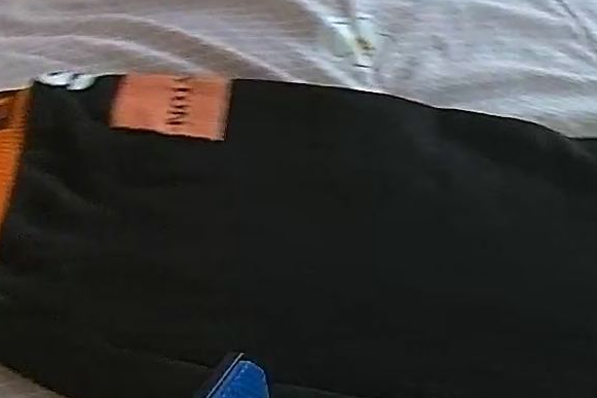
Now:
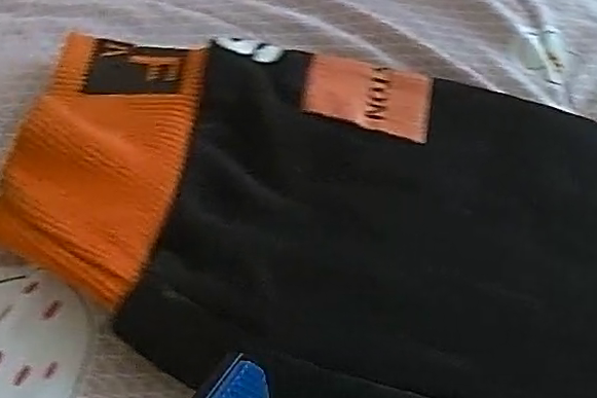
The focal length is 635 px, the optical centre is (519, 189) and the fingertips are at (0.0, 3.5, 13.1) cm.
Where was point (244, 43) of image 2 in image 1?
[61, 76]
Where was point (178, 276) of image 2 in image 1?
[3, 281]
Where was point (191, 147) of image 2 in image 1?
[18, 172]
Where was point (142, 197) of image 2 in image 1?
out of view
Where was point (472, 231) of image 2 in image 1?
[259, 214]
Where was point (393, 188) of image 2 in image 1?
[190, 184]
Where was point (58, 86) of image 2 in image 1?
out of view
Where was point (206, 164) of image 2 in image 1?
[30, 185]
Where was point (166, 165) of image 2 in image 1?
out of view
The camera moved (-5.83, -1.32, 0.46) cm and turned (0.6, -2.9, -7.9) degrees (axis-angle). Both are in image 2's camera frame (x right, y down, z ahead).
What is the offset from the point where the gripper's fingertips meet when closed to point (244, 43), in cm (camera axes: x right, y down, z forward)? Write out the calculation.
Same point in image 1: (61, 76)
Lens distortion: too large to triangulate
Depth by eye ≈ 18.2 cm
Right of the camera ≈ -8.6 cm
Down from the camera ≈ -4.6 cm
From the fingertips = (right, down, depth) − fingertips = (-8.6, -4.6, 18.2) − (0.0, 3.5, 13.1) = (-8.6, -8.1, 5.1) cm
If I closed now, would that point be between the fingertips? no
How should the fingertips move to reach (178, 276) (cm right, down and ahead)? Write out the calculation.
Same point in image 1: (3, 281)
Lens distortion: too large to triangulate
Depth by eye ≈ 13.7 cm
Right of the camera ≈ -8.3 cm
Down from the camera ≈ 2.1 cm
From the fingertips = (right, down, depth) − fingertips = (-8.3, 2.1, 13.7) − (0.0, 3.5, 13.1) = (-8.3, -1.4, 0.6) cm
If I closed now, would that point be between the fingertips? no
